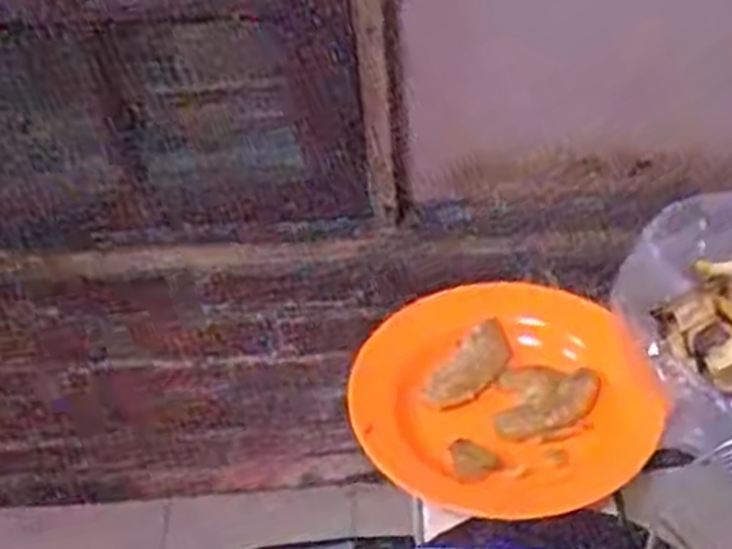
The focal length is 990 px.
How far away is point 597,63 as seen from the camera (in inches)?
44.80

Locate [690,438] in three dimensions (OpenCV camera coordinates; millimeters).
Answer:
(213, 107, 624)

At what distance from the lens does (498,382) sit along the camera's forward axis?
694 millimetres

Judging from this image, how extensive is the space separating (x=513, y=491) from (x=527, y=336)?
126 millimetres

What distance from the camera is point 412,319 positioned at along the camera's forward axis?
28.49 inches

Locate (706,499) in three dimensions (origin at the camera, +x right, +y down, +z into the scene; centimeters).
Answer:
(23.8, 15.6, 65.7)

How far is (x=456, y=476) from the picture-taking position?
0.64 meters

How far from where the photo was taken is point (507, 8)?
1.05 meters

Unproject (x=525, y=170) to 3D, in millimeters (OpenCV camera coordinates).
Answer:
(198, -127, 1233)

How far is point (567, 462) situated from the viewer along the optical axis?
0.65 m

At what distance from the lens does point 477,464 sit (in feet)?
2.12

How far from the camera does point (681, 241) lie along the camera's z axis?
2.271 ft

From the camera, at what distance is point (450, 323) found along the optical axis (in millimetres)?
722
